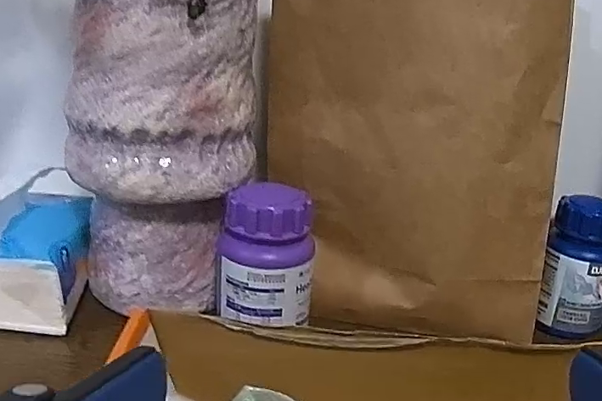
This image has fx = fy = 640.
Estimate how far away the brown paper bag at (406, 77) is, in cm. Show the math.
Actual size ≈ 20.1 cm
Opposite edges: (268, 62), (563, 96)
Apparent size = √((563 - 268)² + (96 - 62)²) = 297 px
Depth = focal length × actual size / apparent size = 640 × 20.1 / 297 = 43.3 cm
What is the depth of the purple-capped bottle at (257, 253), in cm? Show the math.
Actual size ≈ 6.0 cm
Opposite edges: (218, 253), (314, 253)
Apparent size = 314 - 218 = 96 px
Depth = focal length × actual size / apparent size = 640 × 6.0 / 96 = 40.0 cm
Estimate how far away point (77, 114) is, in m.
0.361
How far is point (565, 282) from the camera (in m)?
0.448
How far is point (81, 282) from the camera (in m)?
0.417
